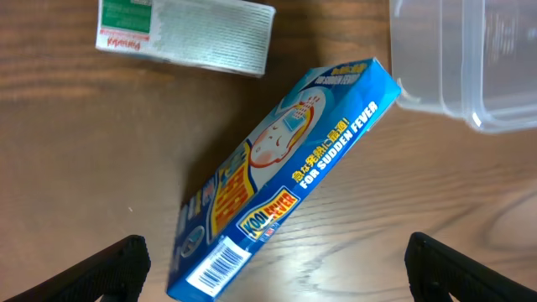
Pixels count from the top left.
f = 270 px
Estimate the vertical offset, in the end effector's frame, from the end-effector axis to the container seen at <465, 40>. 2.4 in up.
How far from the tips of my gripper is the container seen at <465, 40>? Approximately 6.3 in.
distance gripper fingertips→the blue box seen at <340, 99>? Approximately 3.5 in.
